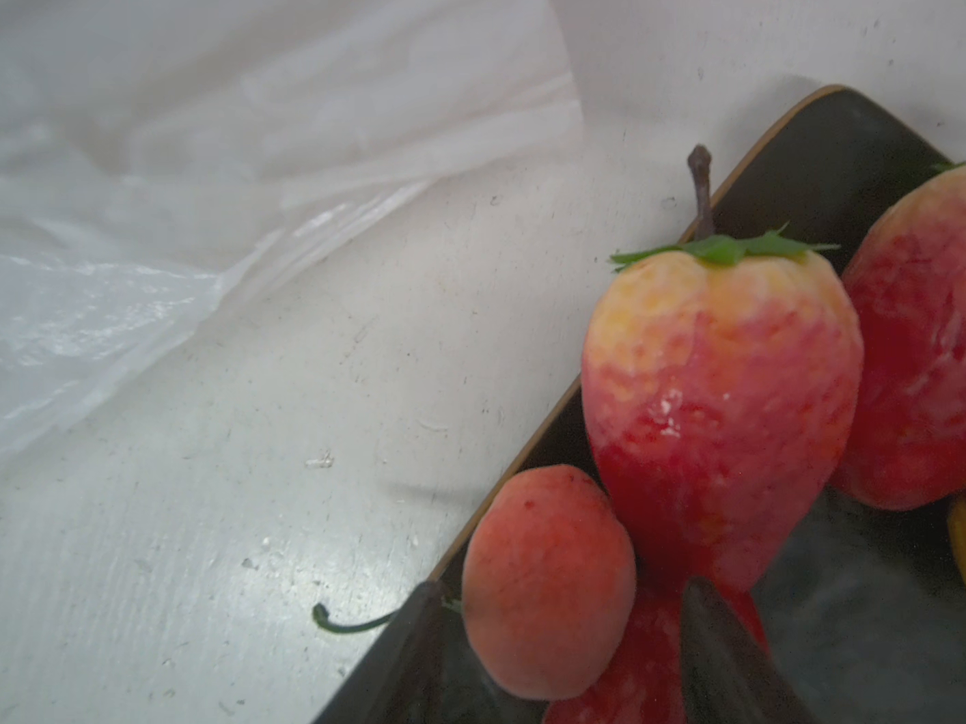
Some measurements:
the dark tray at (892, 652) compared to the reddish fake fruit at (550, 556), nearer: The reddish fake fruit
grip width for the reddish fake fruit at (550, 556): 3.6 cm
